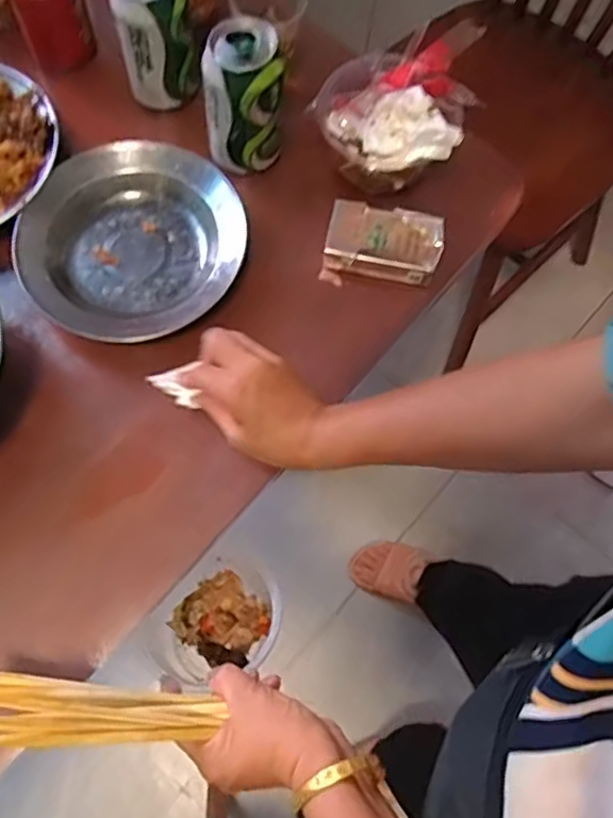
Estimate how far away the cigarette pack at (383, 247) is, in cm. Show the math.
Edges: (326, 232), (442, 253)
True size ≈ 10.1 cm
Size in the image = √((442 - 326)² + (253 - 232)²) = 118 px
Focal length ≈ 660 px
Depth = focal length × true size / size in the image = 660 × 10.1 / 118 = 56.5 cm
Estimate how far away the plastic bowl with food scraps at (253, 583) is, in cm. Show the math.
Edges: (206, 557), (206, 689)
True size ≈ 10.7 cm
Size in the image = 689 - 557 = 132 px
Depth = focal length × true size / size in the image = 660 × 10.7 / 132 = 53.5 cm
